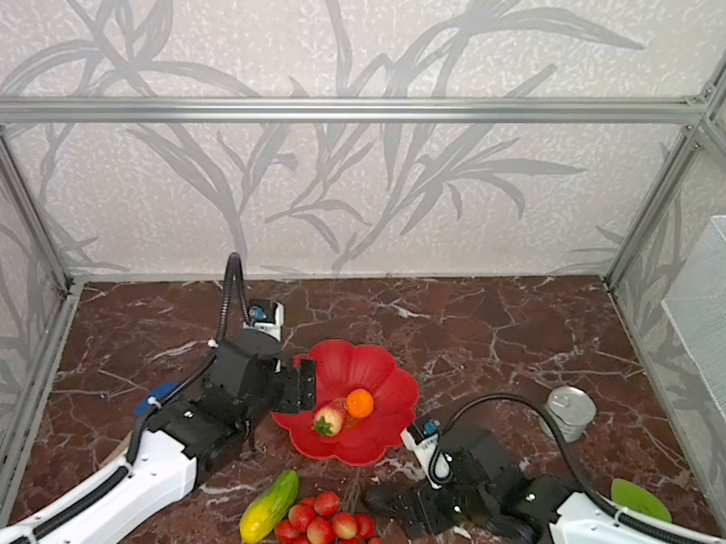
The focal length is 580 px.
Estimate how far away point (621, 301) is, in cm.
126.5
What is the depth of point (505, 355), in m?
1.115
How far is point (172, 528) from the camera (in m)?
0.899
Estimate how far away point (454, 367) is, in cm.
109.7
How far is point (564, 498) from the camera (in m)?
0.612
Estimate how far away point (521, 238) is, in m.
1.219
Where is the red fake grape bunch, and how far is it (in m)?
(325, 543), 0.827 m
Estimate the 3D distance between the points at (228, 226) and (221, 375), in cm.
62.6
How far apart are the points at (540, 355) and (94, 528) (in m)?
0.896
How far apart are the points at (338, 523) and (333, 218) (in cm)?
60.9
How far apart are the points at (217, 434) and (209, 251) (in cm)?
71.4
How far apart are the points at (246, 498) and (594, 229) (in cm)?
88.1
